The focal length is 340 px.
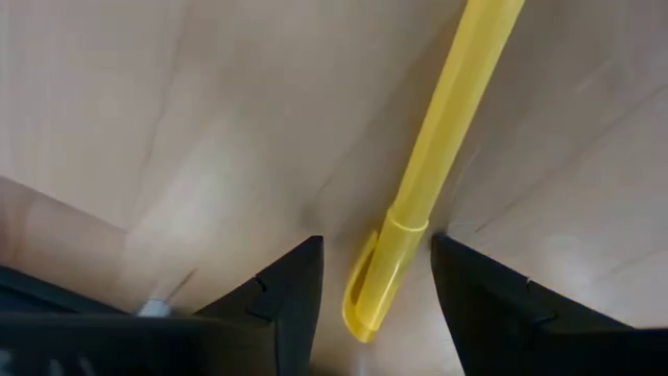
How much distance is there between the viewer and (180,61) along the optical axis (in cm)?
7.7

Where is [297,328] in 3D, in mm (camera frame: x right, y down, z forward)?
(-9, 31, 76)

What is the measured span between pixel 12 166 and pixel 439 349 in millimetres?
164

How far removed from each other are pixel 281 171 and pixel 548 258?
84 millimetres

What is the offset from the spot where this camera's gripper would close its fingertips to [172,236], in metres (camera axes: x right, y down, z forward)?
(-0.066, -0.004, 0.004)

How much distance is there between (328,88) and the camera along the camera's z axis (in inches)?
3.05

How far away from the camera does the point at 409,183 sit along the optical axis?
0.088 meters

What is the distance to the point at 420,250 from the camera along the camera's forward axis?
0.105m

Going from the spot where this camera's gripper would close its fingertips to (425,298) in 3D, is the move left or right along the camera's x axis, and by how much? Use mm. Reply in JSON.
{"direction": "right", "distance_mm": 21}

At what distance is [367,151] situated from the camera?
0.283ft

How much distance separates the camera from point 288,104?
8.1 centimetres

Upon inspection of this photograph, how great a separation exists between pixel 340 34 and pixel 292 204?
4.9 cm

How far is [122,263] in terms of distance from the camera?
0.414ft

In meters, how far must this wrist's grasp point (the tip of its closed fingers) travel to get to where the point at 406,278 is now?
0.018

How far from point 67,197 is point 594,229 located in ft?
0.524

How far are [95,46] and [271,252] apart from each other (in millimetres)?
73

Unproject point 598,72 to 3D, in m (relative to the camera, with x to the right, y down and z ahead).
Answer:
(0.054, -0.025, 0.069)

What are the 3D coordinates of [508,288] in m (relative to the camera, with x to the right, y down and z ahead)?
(0.035, 0.020, 0.067)

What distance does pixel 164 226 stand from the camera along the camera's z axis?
11.1cm

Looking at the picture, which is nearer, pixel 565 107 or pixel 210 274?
pixel 565 107

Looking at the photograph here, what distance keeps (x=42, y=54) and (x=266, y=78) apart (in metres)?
0.055

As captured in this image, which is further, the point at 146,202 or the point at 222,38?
the point at 146,202

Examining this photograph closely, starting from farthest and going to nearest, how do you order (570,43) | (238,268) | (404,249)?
(238,268) → (404,249) → (570,43)

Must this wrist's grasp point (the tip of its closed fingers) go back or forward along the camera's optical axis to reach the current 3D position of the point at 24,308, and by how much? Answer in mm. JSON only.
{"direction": "forward", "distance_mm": 22}

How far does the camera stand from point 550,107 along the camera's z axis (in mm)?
75

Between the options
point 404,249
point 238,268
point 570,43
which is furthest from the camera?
point 238,268

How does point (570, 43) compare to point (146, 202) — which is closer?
point (570, 43)
